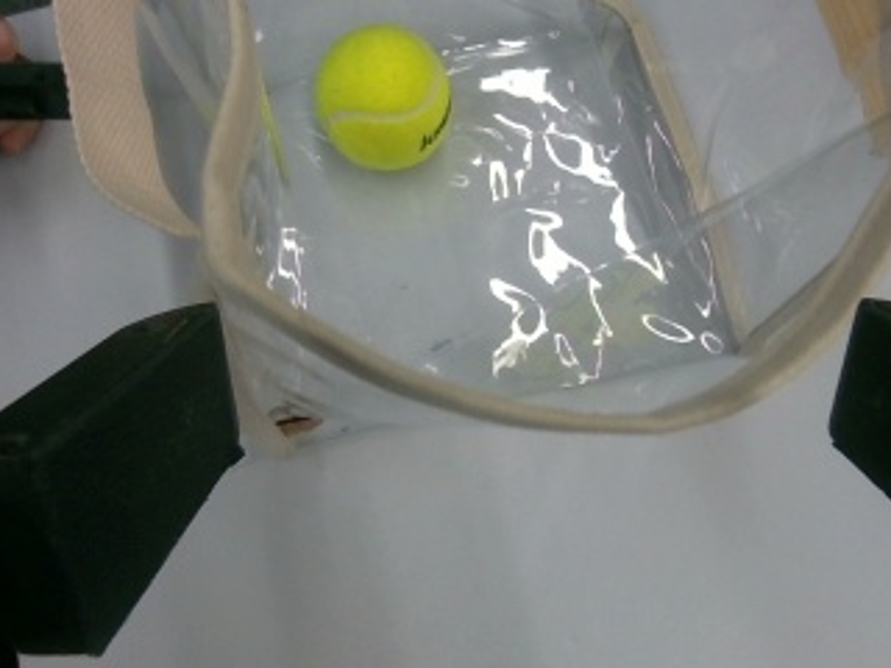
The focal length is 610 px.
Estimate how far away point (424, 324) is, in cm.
31.4
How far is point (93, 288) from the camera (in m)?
0.313
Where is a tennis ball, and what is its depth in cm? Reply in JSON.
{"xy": [380, 87], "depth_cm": 27.4}
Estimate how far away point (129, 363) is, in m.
0.069
